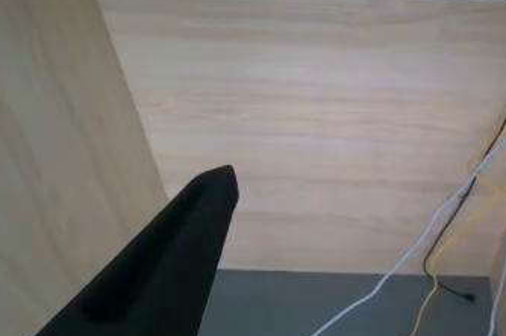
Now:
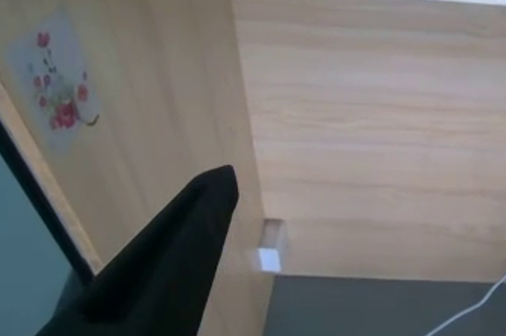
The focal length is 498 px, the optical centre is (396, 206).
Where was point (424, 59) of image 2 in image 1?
[295, 48]
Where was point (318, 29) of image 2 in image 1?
[184, 19]
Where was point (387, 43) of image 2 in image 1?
[254, 32]
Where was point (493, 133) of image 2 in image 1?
[380, 122]
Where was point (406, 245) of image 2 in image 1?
[319, 236]
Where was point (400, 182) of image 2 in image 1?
[299, 172]
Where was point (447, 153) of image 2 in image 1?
[339, 142]
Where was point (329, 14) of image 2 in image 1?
[191, 4]
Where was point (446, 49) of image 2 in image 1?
[314, 37]
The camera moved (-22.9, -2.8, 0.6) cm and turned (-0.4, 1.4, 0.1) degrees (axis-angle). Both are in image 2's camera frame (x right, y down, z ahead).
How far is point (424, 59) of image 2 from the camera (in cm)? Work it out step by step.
Same point in image 1: (295, 48)
Lens distortion: small
Without the rotation = (295, 48) rotated by (0.4, -1.4, -0.1) degrees = (282, 44)
Disparity in x = 282 − 424 = -142 px
Pixels from centre = 282 − 396 = -114 px
Depth = (focal length × move right − pixels from centre × move ahead) / disparity = (498 × (-22.9) − (-114) × 0.6) / (-142) = (-11404.2 − (-68.4)) / (-142) = -11335.8 / (-142) = 79.8 cm
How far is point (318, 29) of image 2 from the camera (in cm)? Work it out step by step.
Same point in image 1: (184, 19)
Lens distortion: small
Without the rotation = (184, 19) rotated by (0.4, -1.4, -0.1) degrees = (169, 13)
Disparity in x = 169 − 318 = -149 px
Pixels from centre = 169 − 396 = -227 px
Depth = (focal length × move right − pixels from centre × move ahead) / disparity = (498 × (-22.9) − (-227) × 0.6) / (-149) = (-11404.2 − (-136.2)) / (-149) = -11268 / (-149) = 75.6 cm
